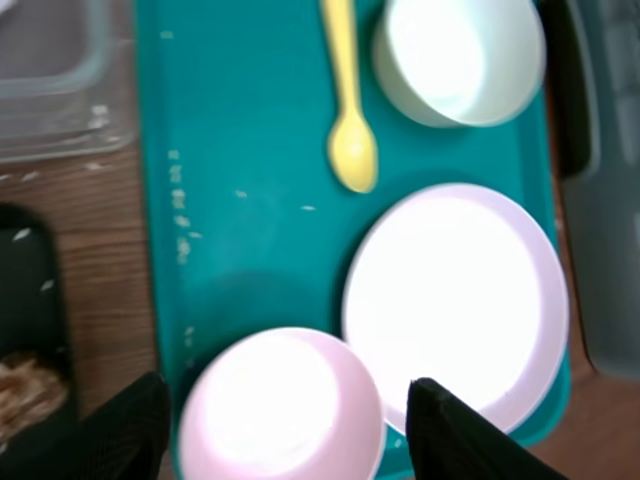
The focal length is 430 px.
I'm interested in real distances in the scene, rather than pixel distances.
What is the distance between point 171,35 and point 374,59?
14.1cm

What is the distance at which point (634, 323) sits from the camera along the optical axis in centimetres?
34.3

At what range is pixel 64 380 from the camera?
0.23m

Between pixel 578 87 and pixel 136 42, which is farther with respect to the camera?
pixel 578 87

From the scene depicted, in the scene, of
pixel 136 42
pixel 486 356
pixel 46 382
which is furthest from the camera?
pixel 486 356

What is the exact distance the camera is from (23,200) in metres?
0.24

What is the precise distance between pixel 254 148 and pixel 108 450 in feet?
0.81

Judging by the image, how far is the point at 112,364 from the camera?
0.842 ft

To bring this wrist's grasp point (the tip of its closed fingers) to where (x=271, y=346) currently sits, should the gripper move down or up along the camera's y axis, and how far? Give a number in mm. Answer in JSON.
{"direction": "down", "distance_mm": 31}

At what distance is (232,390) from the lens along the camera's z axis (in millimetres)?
262

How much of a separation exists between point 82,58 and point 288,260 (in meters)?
0.18

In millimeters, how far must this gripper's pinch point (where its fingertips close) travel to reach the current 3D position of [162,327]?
183

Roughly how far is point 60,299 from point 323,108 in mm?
211

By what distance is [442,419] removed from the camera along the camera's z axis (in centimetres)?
7.7

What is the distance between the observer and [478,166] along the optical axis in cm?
34.9

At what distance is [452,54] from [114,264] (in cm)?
28.7

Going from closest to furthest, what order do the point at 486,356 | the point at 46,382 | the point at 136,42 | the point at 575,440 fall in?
the point at 46,382
the point at 136,42
the point at 486,356
the point at 575,440

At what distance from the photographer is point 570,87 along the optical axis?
0.37m

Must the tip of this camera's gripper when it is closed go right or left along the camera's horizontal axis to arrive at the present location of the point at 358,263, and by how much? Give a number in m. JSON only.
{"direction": "right", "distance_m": 0.032}

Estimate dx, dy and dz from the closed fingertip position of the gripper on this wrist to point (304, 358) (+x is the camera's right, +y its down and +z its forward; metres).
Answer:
(-0.002, 0.040, 0.177)

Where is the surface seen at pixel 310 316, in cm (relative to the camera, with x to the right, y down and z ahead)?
(-0.7, 5.2, 29.7)

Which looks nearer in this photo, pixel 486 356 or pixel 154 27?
pixel 154 27

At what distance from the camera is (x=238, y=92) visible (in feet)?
0.94

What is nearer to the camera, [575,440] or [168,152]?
[168,152]

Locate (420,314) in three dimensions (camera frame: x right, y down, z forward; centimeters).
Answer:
(7.3, 5.4, 32.3)

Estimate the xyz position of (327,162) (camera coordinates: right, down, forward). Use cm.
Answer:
(0.5, -5.5, 30.6)

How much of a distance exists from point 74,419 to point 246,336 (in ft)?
0.37
